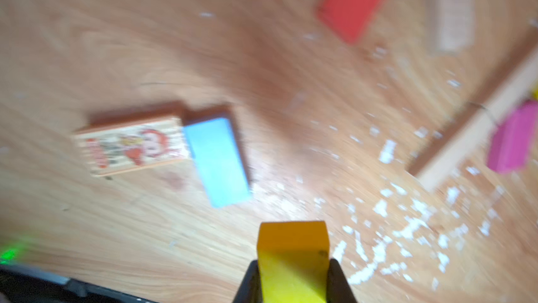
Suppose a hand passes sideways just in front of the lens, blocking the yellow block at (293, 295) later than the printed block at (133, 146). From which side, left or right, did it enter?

Left

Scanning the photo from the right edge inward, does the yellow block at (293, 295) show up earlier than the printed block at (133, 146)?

Yes

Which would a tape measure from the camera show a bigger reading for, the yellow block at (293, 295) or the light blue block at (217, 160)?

The light blue block

